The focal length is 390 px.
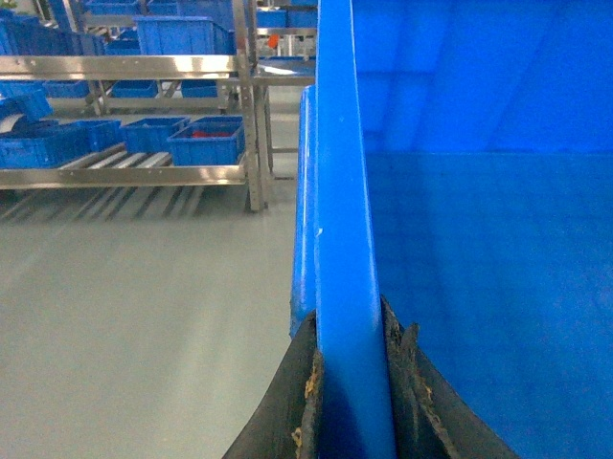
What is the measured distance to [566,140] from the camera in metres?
0.320

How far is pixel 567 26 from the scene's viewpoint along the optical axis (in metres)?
0.231

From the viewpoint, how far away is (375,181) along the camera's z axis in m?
0.313

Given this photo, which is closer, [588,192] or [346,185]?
[346,185]

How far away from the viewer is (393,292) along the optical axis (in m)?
0.265

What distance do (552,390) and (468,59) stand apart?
0.212 metres

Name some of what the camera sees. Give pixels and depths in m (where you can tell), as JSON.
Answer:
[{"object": "grey floor", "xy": [135, 326]}, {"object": "box", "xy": [479, 288], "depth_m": 0.267}, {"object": "metal-railed shelf", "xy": [125, 172]}]

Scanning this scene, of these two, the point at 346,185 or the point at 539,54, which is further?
the point at 539,54

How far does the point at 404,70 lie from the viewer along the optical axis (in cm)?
25.7

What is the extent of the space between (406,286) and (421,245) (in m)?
0.037

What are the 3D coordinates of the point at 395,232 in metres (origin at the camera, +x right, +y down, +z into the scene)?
(0.059, -0.003, 0.290)

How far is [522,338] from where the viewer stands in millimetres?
249

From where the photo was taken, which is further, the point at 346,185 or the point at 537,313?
the point at 537,313

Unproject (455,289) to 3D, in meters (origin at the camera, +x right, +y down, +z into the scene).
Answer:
(0.095, 0.036, 0.266)

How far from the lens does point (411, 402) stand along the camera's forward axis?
0.230 ft

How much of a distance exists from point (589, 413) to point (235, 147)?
6.242 feet

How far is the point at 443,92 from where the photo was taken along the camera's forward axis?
275mm
